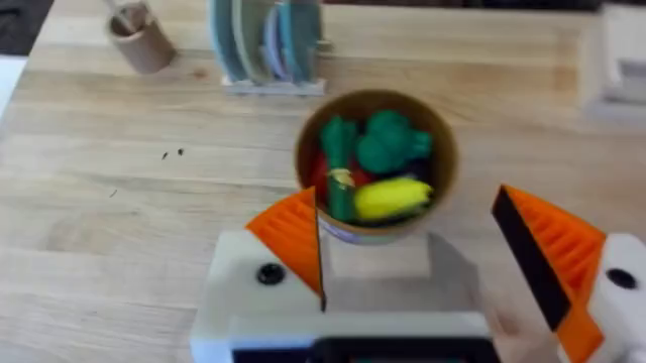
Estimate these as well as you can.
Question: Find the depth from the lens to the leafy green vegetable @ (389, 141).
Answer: 31 cm

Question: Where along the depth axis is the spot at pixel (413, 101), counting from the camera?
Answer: 33 cm

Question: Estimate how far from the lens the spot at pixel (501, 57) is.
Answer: 46 cm

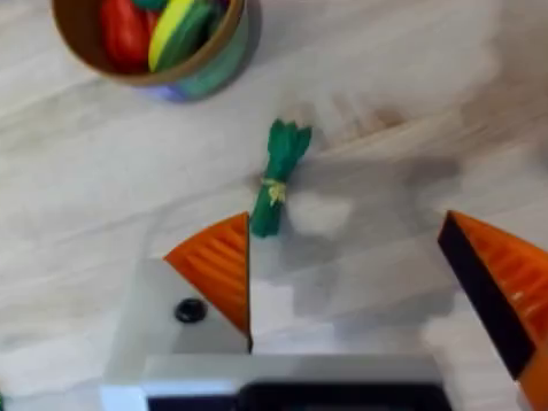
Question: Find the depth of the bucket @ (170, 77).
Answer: 28 cm

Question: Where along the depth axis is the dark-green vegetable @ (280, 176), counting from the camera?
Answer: 34 cm

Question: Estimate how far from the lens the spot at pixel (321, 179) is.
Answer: 36 cm

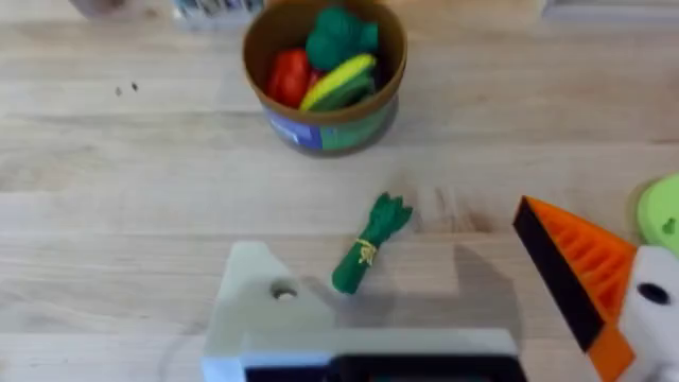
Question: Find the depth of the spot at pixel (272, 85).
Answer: 37 cm

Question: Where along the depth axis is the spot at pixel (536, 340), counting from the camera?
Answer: 32 cm

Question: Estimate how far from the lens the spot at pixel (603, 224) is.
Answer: 35 cm

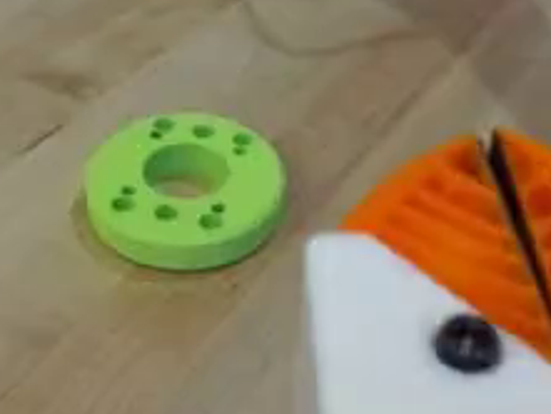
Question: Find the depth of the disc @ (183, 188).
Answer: 42 cm

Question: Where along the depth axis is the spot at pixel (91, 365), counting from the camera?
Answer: 35 cm

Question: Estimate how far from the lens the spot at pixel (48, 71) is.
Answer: 48 cm

